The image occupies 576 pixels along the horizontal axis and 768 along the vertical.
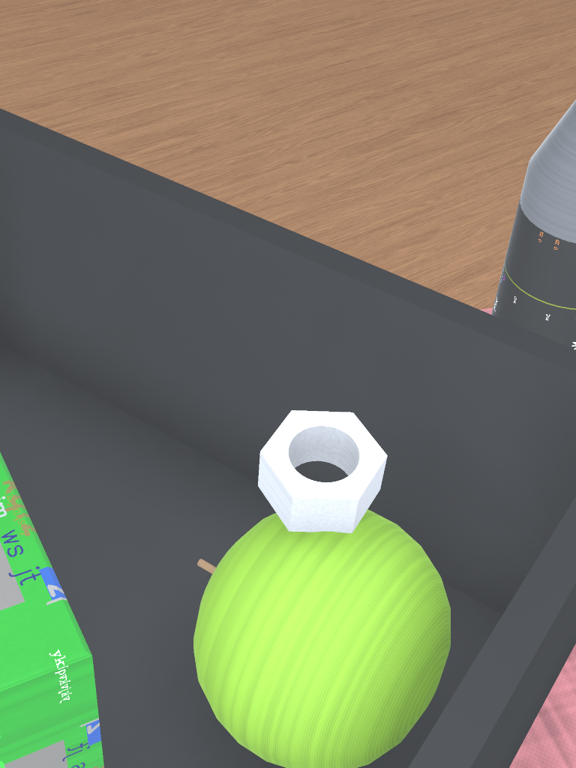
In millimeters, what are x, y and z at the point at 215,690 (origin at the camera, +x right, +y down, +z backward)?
(-21, 89, -304)

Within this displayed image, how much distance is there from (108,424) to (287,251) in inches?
5.49

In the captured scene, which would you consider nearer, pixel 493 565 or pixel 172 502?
pixel 493 565

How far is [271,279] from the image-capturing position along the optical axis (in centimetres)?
35.9

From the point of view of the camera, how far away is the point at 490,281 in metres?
1.715

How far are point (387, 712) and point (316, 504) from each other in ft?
0.202

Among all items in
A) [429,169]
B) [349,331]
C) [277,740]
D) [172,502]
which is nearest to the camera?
[277,740]

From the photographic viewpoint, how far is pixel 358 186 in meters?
1.910

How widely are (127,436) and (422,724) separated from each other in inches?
6.76

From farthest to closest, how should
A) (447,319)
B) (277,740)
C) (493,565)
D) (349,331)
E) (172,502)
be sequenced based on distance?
(172,502) > (493,565) > (349,331) > (447,319) > (277,740)

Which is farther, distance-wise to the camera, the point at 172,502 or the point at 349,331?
the point at 172,502

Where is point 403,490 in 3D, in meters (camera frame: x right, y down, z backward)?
(0.042, 0.038, -0.380)

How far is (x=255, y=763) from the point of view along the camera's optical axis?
0.337m

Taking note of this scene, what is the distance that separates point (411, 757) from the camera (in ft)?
1.122

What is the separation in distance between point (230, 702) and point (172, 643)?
0.073 m

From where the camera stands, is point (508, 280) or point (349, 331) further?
point (508, 280)

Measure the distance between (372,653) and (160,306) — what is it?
16.9cm

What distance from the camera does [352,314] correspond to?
1.138ft

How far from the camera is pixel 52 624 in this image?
0.543 ft

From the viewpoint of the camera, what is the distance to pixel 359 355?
35.5 cm

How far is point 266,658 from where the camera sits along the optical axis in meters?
0.290

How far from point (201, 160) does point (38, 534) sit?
5.298ft

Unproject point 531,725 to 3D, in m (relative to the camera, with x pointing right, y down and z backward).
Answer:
(0.082, 0.115, -0.355)
